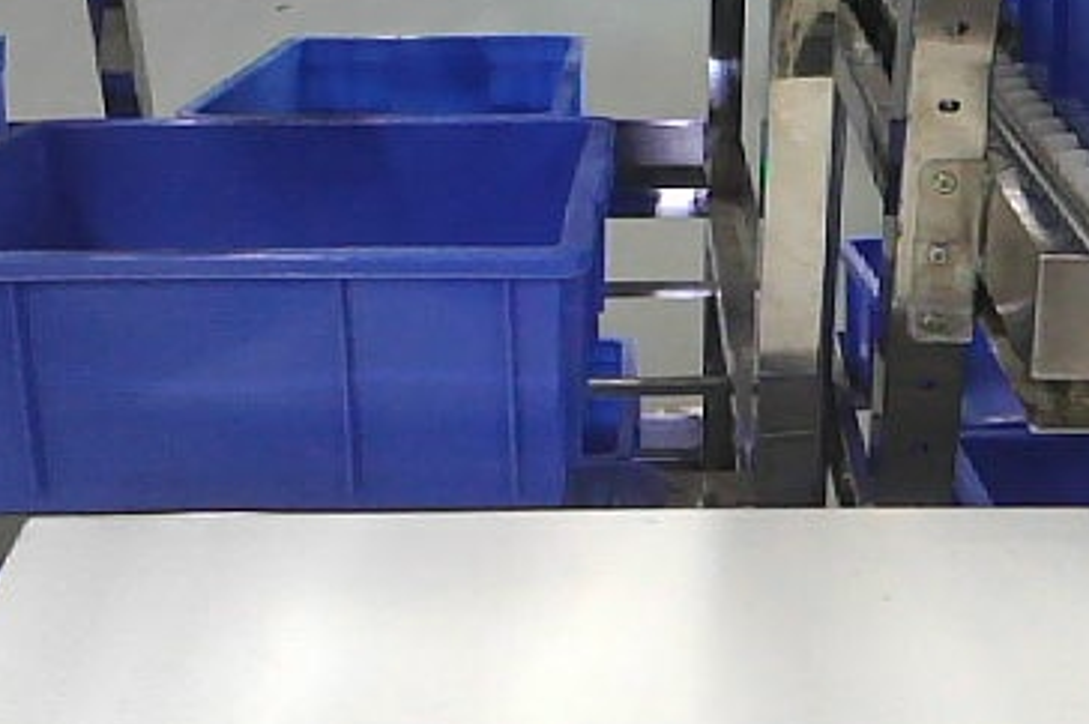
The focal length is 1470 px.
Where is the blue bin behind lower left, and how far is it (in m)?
(381, 73), 1.615 m
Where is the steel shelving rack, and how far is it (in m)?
(1075, 336), 0.770 m
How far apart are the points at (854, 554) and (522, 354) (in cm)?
23.0
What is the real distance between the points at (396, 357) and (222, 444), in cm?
12.4
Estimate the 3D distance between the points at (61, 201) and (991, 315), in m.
0.766
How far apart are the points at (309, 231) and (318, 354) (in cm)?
32.7
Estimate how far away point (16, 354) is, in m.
0.901
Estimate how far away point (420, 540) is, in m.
0.822
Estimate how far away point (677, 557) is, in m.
0.811
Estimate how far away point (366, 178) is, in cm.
120.0
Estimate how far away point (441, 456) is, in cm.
91.2
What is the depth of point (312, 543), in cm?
82.0
